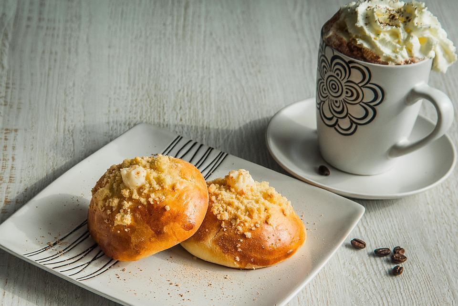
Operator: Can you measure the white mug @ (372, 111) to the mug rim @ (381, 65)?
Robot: Somewhere around 4.6 cm.
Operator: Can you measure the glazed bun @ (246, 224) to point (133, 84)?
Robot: Somewhere around 34.3 cm.
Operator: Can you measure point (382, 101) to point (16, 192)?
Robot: Somewhere around 32.3 cm.
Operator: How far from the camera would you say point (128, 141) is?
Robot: Depth: 69.9 cm.
